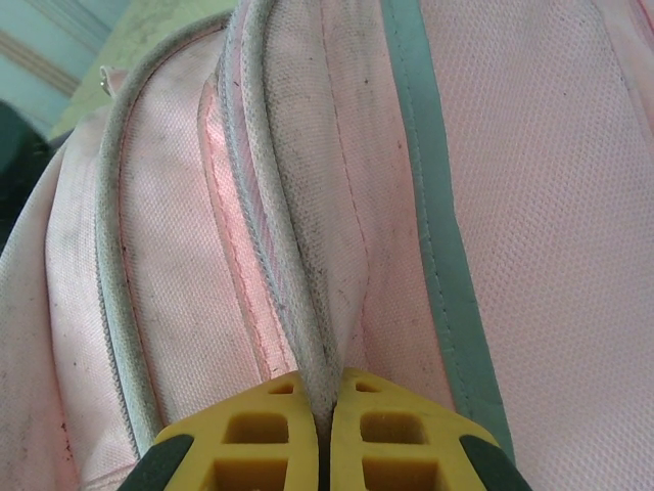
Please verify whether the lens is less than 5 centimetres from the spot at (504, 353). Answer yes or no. No
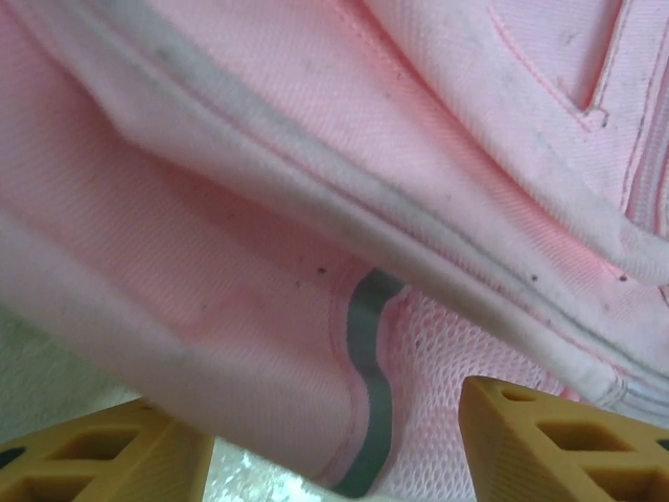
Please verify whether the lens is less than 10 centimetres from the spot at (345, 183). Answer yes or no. Yes
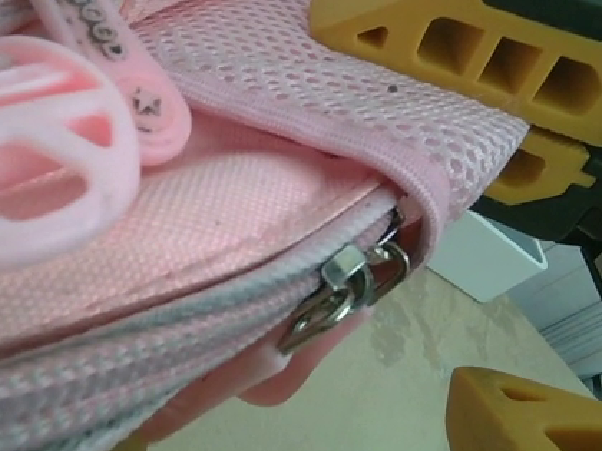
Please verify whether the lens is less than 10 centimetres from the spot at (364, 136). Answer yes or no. Yes
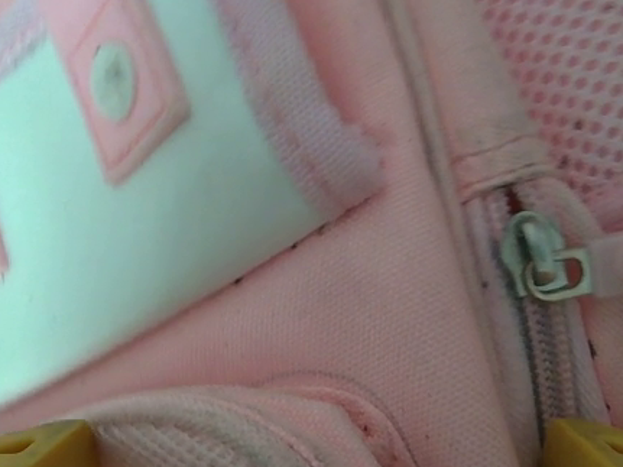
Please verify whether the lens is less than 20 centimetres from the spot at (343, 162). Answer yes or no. Yes
